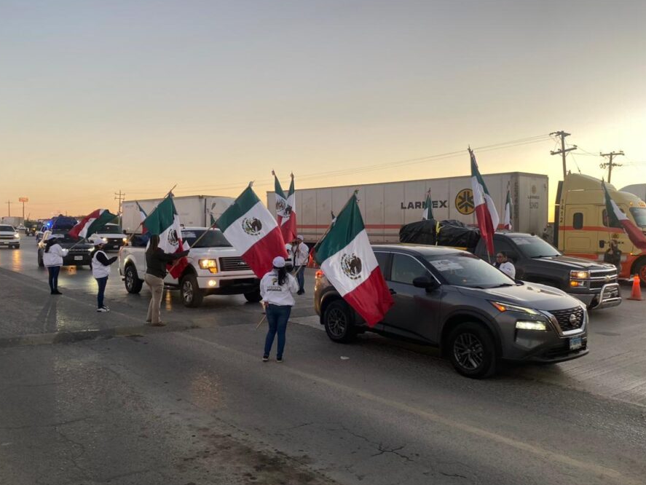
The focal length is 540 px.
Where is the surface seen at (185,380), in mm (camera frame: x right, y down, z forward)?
(-1716, 1721, 6707)

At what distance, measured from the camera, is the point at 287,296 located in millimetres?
7580

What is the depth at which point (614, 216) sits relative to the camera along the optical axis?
16.5 meters

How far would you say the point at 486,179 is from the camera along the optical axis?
66.6 feet

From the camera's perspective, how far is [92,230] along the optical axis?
1552 cm

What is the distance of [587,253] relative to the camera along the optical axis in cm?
1790

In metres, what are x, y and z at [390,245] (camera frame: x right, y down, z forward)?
(1.12, 0.04, 9.06)

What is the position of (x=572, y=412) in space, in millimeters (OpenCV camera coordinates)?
(2628, 1791, 5717)

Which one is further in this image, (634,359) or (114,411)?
(634,359)

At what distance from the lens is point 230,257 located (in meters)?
12.8

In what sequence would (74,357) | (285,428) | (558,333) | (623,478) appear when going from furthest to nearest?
(74,357), (558,333), (285,428), (623,478)

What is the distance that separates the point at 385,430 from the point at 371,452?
57 cm

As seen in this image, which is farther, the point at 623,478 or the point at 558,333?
the point at 558,333

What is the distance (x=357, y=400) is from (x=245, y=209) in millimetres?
4282

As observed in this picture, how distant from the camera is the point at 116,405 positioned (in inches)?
225

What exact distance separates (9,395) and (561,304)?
6.69 m

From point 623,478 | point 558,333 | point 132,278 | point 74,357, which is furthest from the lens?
point 132,278

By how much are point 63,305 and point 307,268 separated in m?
13.6

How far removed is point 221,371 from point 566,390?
4335 millimetres

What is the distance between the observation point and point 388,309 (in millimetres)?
8007

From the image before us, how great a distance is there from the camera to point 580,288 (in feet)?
36.6

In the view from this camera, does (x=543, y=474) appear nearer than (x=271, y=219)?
Yes

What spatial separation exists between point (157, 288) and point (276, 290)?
3.76m
